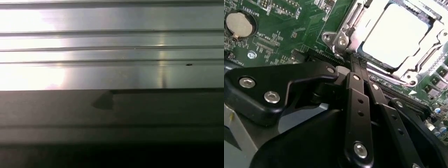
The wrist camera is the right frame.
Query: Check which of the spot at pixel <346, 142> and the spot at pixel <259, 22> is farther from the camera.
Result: The spot at pixel <259, 22>.
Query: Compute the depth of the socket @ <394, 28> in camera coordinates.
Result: 0.132 meters.
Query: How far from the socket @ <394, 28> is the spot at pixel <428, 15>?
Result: 0.029 meters.
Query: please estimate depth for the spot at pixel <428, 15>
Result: 0.130 meters.
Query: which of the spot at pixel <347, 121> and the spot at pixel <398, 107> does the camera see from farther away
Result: The spot at pixel <398, 107>.
